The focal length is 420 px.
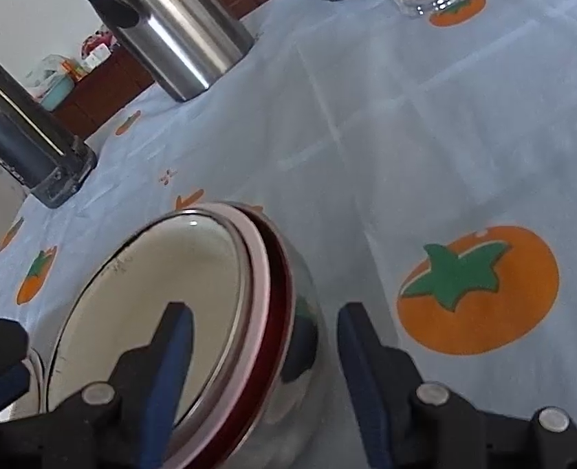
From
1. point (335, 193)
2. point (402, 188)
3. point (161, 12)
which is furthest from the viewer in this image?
point (161, 12)

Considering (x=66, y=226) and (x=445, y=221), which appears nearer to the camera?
(x=445, y=221)

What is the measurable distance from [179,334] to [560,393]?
0.12 meters

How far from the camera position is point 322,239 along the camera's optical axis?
8.29 inches

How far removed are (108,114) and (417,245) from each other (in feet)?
7.93

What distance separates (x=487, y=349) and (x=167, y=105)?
1.647 feet

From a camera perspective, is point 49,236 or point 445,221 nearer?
point 445,221

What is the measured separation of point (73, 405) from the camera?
70mm

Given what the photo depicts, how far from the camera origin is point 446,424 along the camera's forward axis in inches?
2.72

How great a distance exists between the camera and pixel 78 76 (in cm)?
230.6

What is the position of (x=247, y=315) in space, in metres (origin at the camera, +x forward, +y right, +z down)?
(0.111, -0.011, 0.022)

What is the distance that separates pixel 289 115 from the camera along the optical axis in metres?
0.31

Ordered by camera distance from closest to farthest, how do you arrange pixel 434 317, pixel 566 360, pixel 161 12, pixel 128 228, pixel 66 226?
pixel 566 360 < pixel 434 317 < pixel 128 228 < pixel 161 12 < pixel 66 226

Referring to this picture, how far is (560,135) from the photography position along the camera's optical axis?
0.16m

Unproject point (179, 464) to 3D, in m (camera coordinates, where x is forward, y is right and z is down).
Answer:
(0.093, -0.026, 0.059)

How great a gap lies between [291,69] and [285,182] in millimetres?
153

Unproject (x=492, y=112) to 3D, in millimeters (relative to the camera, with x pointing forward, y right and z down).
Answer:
(193, 106, -61)

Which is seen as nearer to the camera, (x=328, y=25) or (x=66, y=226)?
(x=328, y=25)

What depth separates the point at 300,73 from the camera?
0.34 meters

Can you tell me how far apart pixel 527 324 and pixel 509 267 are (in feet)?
0.08

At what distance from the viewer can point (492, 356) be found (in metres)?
0.13

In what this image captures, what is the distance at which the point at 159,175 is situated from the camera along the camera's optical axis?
0.39 metres

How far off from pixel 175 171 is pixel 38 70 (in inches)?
103.96
